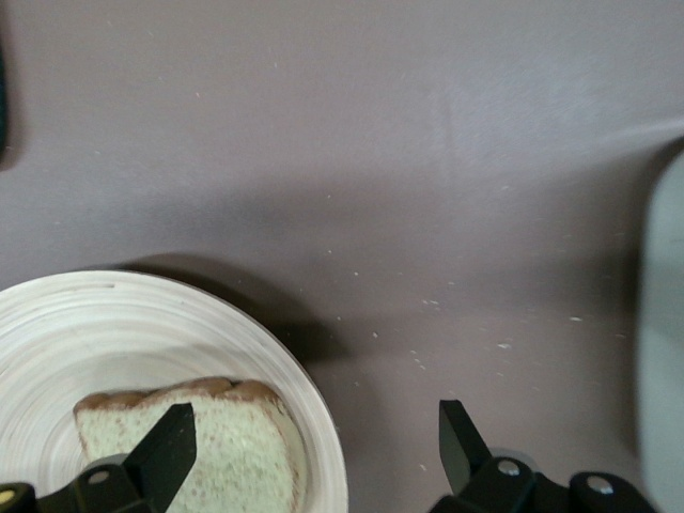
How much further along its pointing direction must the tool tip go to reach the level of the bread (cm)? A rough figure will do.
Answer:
8
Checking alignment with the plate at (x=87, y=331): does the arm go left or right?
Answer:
left
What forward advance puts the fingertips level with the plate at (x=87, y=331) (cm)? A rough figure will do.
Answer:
9
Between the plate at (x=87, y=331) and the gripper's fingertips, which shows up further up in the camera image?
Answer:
the plate at (x=87, y=331)
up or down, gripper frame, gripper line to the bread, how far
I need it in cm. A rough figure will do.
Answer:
down 8
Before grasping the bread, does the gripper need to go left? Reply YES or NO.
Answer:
YES
